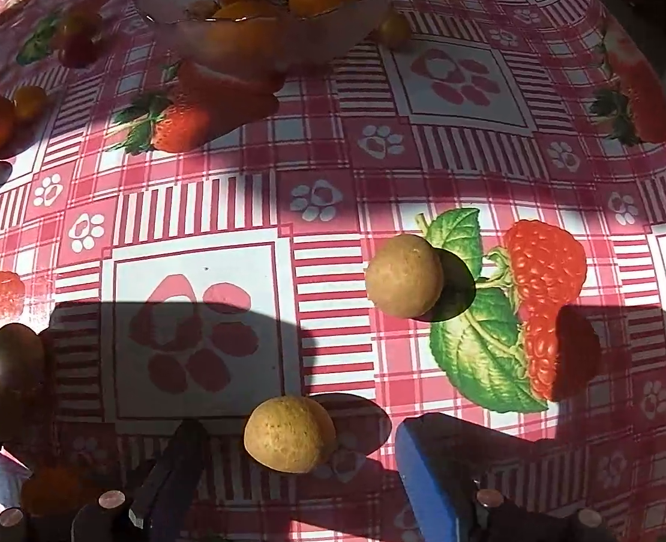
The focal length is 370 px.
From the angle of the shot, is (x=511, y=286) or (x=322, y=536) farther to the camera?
(x=511, y=286)

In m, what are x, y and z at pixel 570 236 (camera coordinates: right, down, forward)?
(0.108, -0.020, 0.143)

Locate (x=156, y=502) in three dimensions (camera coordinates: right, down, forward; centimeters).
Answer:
(-3.9, 5.0, 6.3)

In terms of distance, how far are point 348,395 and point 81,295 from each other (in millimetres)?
111

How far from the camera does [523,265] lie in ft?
0.451

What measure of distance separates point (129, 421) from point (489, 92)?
0.726 ft

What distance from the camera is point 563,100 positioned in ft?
0.542

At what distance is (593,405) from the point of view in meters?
0.122

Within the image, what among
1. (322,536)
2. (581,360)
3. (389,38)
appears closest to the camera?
(322,536)

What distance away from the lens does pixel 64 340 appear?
0.118 metres

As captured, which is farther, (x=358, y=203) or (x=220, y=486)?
(x=358, y=203)

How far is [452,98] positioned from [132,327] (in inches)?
6.83

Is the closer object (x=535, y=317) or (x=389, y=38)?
(x=535, y=317)

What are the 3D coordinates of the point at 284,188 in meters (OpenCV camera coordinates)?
(-0.018, -0.032, 0.140)

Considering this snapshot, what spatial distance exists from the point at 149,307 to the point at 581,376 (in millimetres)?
176

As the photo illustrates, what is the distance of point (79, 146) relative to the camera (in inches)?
5.71

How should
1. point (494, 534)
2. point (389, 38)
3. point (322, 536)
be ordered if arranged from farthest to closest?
point (389, 38), point (322, 536), point (494, 534)

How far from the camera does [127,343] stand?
12.0 cm

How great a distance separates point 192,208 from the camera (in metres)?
0.136

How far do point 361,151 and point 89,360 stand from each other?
0.137m

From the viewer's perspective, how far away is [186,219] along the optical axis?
0.135m

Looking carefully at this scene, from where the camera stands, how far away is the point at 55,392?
0.366ft

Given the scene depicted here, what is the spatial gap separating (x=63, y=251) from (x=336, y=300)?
11.8 centimetres
